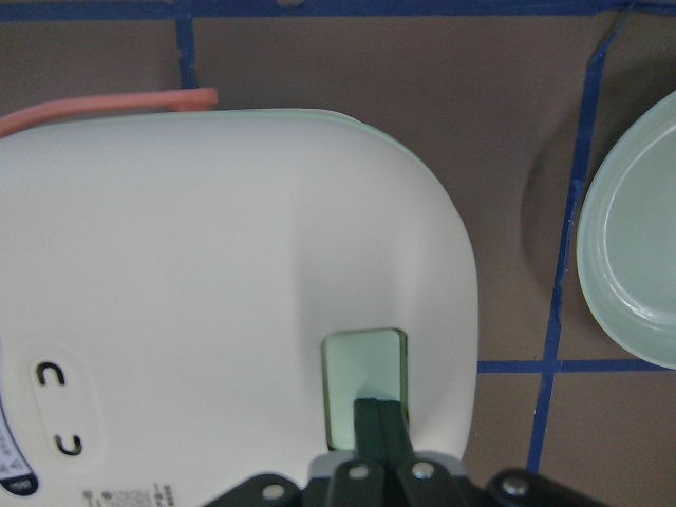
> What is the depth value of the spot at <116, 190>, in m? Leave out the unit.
0.137
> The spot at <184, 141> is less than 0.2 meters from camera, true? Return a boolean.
true
